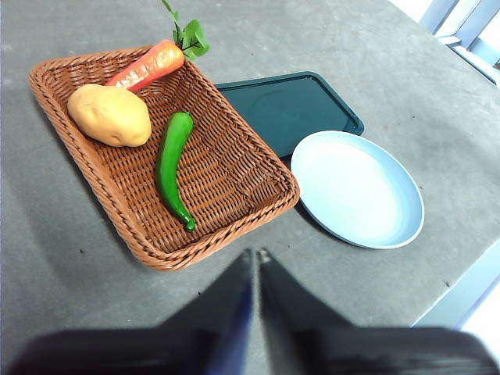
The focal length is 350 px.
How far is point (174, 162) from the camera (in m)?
0.408
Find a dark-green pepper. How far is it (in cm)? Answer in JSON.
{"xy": [169, 166], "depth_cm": 40.2}
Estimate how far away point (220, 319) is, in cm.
8.1
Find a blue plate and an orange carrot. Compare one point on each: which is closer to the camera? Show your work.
Blue plate: at (355, 187), depth ≈ 51.8 cm
Orange carrot: at (149, 66), depth ≈ 44.4 cm
Depths: 44.4 < 51.8
Closer to the camera: orange carrot
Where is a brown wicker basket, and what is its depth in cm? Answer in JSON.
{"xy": [234, 199], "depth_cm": 42.8}
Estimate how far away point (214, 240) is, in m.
0.334
